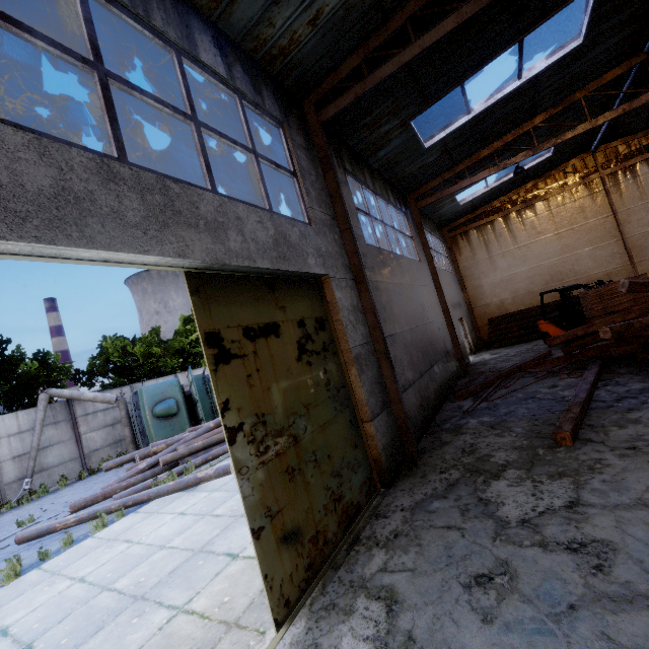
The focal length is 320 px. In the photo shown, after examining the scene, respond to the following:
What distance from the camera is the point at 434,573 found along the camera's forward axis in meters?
3.49

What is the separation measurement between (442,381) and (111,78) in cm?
1030

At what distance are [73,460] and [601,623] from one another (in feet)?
64.9

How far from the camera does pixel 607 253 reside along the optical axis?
17.0 meters

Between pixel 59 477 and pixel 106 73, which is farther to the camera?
pixel 59 477

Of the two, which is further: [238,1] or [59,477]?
[59,477]

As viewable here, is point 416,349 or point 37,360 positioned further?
point 37,360

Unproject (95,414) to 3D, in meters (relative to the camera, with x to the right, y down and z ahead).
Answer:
(-11.78, 4.62, 16.72)

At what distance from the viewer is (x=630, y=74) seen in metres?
11.1

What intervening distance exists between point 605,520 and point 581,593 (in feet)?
3.72

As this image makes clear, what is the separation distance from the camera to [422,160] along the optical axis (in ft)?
37.6

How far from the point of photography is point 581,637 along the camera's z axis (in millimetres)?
2475

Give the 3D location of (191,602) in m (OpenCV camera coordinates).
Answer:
(-1.76, 3.68, 4.29)

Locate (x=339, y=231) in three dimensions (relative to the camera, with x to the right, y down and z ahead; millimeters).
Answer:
(308, -1945, 6801)

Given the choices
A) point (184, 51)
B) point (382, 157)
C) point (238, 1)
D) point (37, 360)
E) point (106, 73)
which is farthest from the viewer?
point (37, 360)

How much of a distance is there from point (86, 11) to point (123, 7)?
61 centimetres

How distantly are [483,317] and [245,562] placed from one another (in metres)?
19.3

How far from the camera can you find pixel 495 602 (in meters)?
2.96

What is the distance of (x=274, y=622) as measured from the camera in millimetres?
3271

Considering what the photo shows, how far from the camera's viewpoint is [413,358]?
28.2 ft

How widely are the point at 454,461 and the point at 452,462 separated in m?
0.05

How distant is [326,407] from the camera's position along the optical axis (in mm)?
5047

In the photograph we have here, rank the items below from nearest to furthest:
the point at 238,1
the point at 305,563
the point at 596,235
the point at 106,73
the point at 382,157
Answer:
the point at 106,73
the point at 305,563
the point at 238,1
the point at 382,157
the point at 596,235
